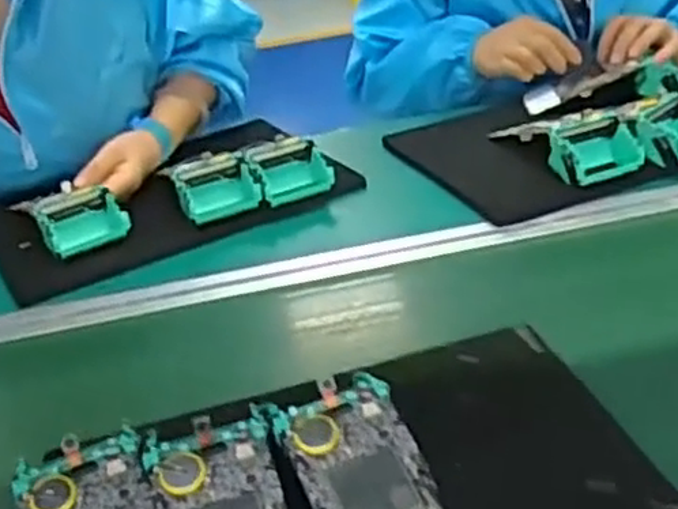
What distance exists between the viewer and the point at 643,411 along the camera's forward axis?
63.2cm

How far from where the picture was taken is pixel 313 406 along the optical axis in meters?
0.517

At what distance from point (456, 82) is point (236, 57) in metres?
0.285

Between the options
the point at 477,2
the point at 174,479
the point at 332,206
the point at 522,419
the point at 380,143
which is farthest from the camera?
the point at 477,2

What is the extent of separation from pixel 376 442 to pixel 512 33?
66.6 centimetres

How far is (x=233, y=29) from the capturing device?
40.06 inches

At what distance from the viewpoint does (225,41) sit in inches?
39.74

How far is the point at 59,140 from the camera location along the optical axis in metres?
0.925

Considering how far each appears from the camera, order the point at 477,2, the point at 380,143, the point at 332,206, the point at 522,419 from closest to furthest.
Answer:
the point at 522,419, the point at 332,206, the point at 380,143, the point at 477,2

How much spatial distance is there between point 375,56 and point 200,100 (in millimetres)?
302

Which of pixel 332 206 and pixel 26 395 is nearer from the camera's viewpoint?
pixel 26 395

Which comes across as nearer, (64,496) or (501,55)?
(64,496)

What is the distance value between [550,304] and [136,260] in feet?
1.227

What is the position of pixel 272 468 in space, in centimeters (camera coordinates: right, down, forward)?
(-3.6, 11.8, 49.2)

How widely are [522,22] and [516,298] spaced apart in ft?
1.459

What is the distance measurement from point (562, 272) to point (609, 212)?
0.124 metres

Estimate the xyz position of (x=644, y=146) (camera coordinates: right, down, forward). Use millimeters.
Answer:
(284, -100, 825)

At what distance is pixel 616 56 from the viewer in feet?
3.269

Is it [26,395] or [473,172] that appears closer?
[26,395]

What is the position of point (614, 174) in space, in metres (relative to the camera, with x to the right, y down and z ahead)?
(0.252, -0.073, 0.813)

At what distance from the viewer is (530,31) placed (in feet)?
3.324

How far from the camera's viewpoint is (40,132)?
0.911 meters

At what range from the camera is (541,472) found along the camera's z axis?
0.503 meters
